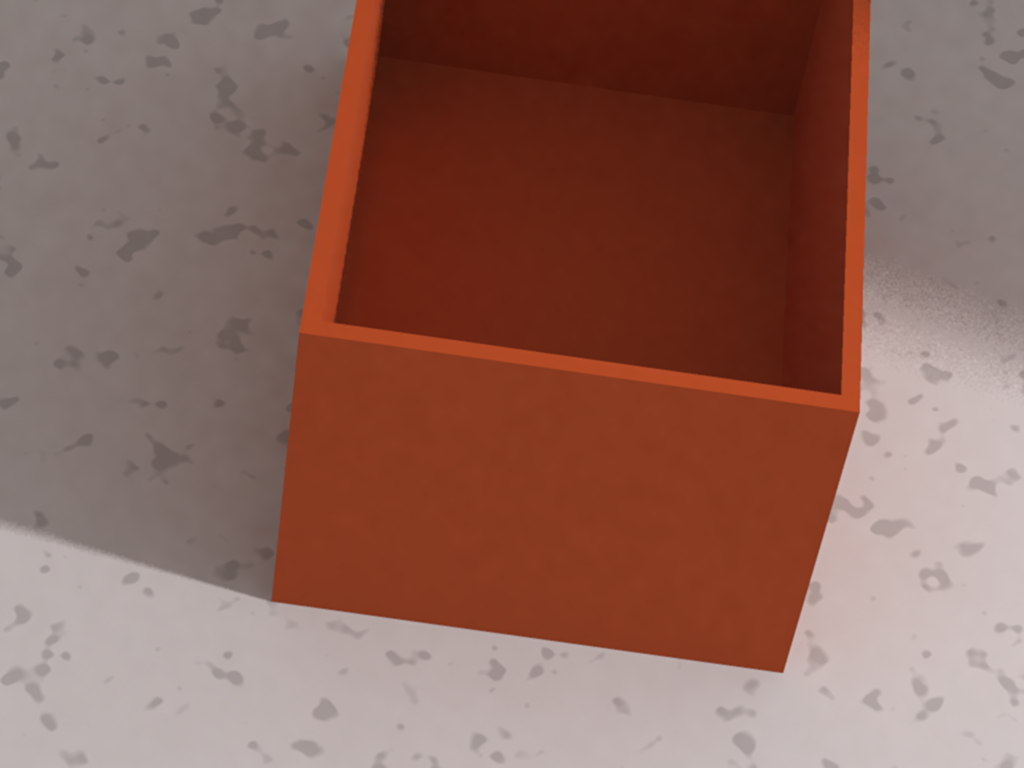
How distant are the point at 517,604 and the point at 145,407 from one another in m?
0.094

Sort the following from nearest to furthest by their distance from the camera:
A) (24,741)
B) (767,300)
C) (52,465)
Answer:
(24,741) < (52,465) < (767,300)

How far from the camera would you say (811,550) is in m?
0.665

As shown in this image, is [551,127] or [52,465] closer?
[52,465]

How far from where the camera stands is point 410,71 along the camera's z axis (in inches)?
31.17

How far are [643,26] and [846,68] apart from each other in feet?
0.286

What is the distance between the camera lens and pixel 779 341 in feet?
2.461

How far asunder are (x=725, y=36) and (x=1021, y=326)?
93 millimetres

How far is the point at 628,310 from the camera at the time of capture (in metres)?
0.751

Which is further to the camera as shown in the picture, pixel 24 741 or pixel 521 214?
pixel 521 214

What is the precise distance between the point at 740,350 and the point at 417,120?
0.094 meters

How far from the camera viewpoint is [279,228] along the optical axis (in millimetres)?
759

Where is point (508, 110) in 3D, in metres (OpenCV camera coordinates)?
(-0.001, -0.062, 0.787)

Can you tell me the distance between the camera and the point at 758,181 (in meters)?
0.781

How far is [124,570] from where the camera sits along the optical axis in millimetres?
693

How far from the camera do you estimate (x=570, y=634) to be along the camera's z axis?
0.692 metres

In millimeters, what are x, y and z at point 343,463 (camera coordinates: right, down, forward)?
(-32, 15, 658)
